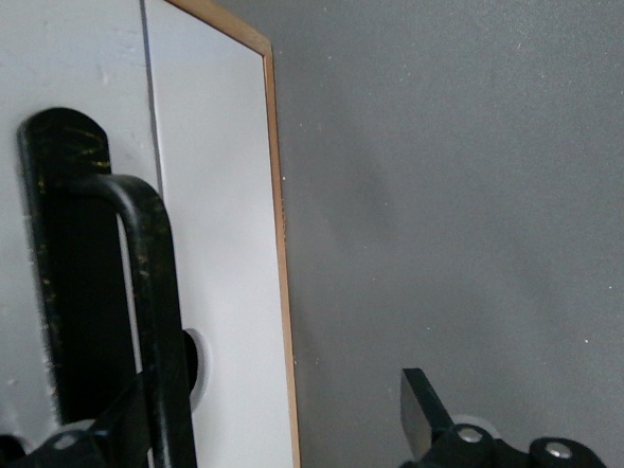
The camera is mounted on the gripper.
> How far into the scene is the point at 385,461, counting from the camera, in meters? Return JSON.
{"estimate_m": 0.277}
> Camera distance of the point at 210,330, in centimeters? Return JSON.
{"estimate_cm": 19.7}
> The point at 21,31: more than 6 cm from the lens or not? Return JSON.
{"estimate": true}
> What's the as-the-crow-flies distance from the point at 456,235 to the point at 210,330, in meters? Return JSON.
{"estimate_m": 0.148}
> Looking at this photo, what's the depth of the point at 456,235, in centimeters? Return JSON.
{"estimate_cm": 24.2}
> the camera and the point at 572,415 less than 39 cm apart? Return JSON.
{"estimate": true}
